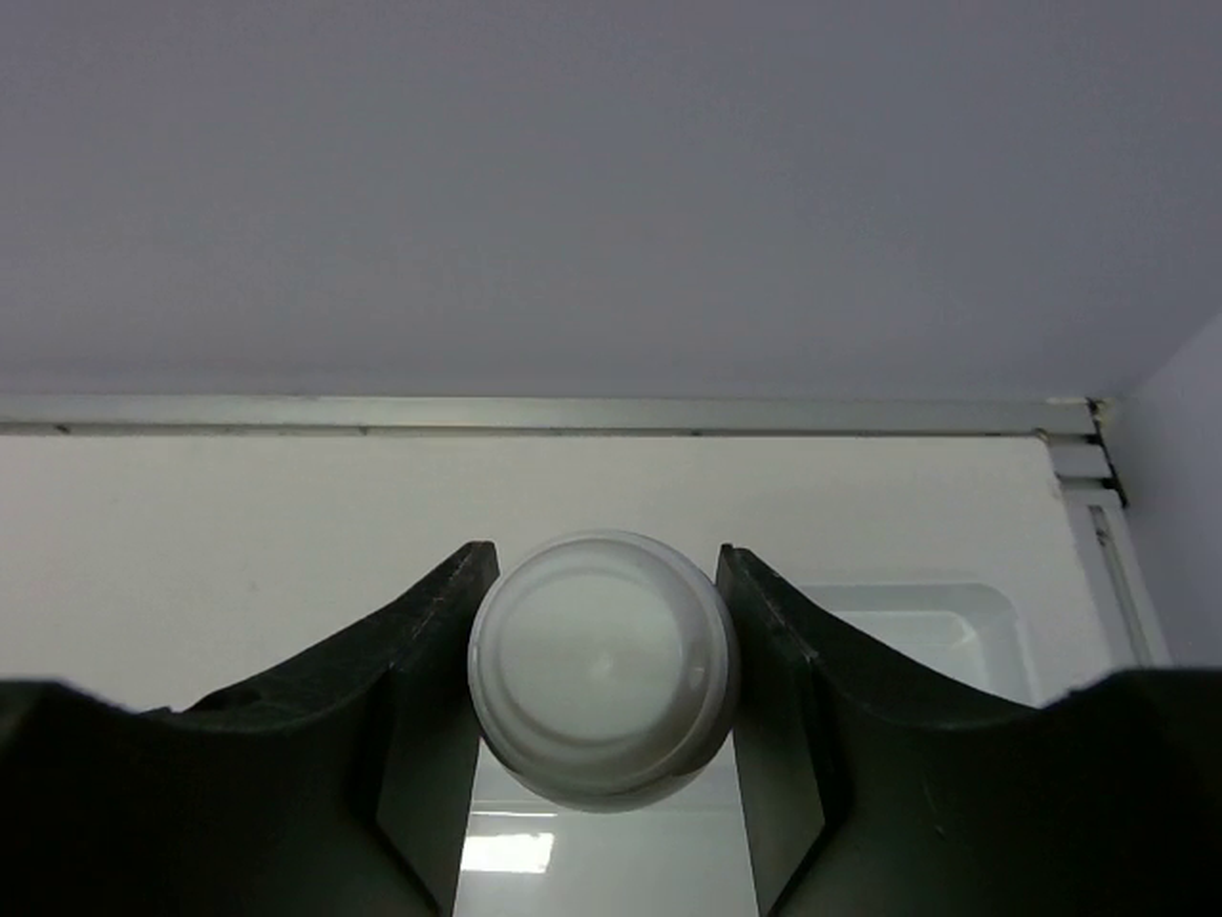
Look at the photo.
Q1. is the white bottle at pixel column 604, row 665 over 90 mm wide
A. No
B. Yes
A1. A

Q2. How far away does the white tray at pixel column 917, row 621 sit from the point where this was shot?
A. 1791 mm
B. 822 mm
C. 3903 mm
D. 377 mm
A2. D

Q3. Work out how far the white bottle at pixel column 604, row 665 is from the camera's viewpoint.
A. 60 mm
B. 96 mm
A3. B

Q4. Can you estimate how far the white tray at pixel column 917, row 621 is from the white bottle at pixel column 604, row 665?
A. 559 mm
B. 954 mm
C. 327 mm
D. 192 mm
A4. C

